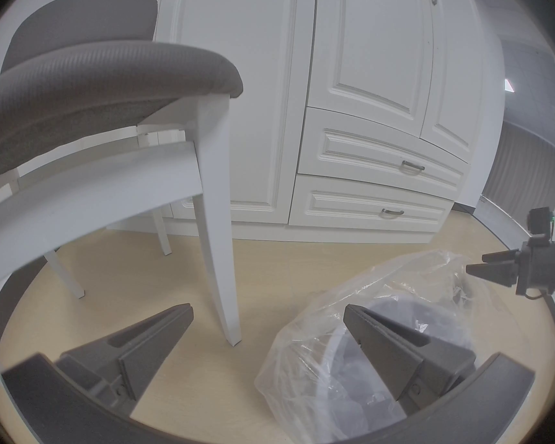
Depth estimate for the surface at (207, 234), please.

5.4 inches

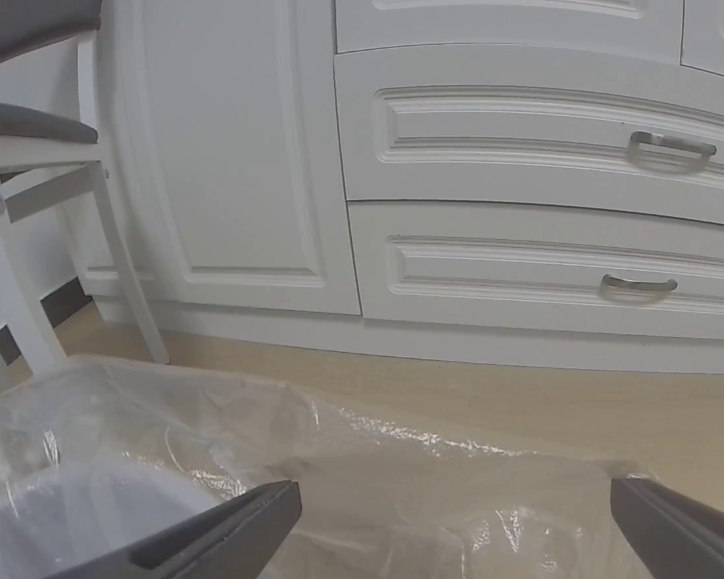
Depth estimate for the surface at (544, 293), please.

16.4 inches

